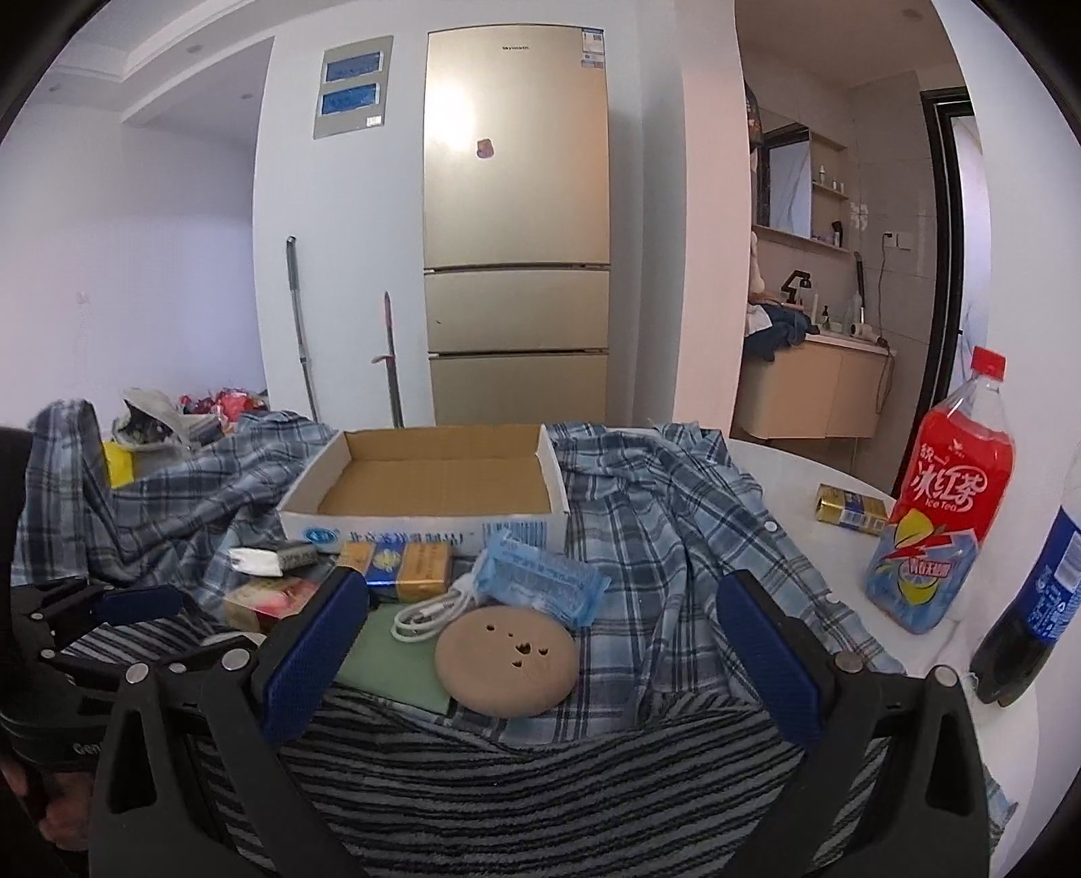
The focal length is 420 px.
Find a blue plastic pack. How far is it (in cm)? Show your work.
Pixel: (515, 574)
Edges: (483, 559), (599, 607)
Apparent span = √((599 - 483)² + (607 - 559)²) = 126 px
Actual span ≈ 8.0 cm
Depth = focal length × actual span / apparent span = 420 × 8.0 / 126 = 26.7 cm
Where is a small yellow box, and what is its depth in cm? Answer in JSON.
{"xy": [838, 507], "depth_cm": 34.4}
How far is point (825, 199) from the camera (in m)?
1.385
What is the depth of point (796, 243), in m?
1.489
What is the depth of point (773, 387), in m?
1.323
